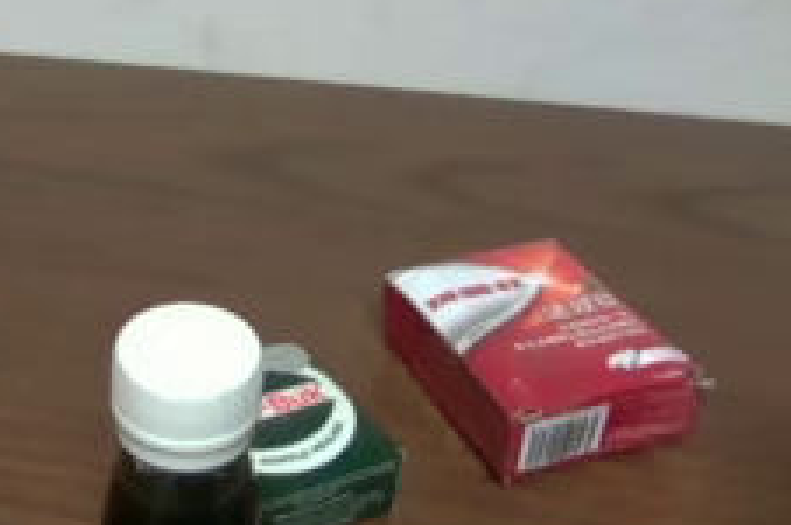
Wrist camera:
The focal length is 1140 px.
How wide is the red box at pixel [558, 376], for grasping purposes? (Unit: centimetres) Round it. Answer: 8 centimetres
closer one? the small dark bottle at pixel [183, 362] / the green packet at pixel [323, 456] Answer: The small dark bottle
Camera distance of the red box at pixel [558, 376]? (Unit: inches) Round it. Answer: 14 inches
